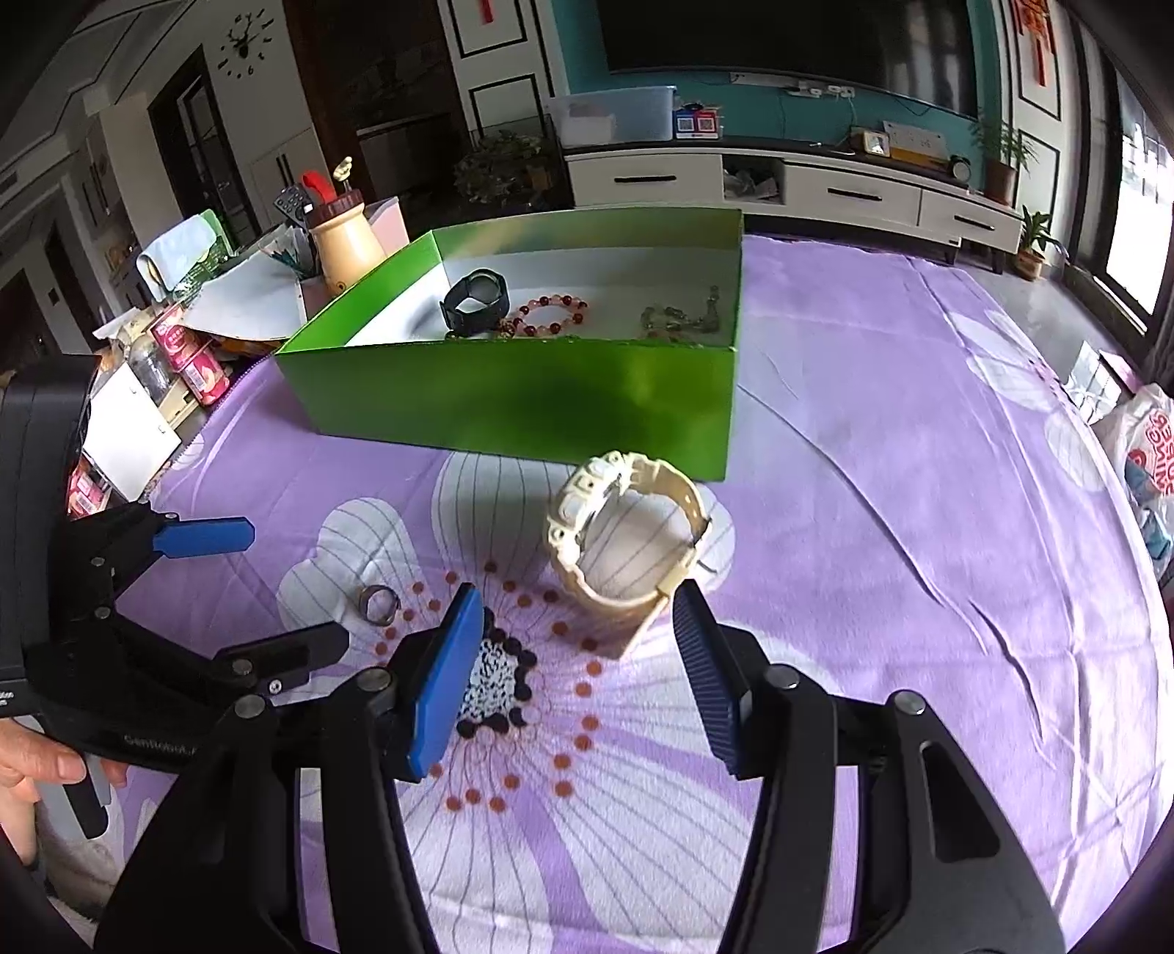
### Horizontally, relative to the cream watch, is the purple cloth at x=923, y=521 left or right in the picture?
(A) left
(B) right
B

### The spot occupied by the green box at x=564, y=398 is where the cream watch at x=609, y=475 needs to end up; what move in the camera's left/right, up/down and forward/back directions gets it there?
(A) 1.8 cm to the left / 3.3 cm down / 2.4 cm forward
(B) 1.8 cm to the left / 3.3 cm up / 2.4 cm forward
B

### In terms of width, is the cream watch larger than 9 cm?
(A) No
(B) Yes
A

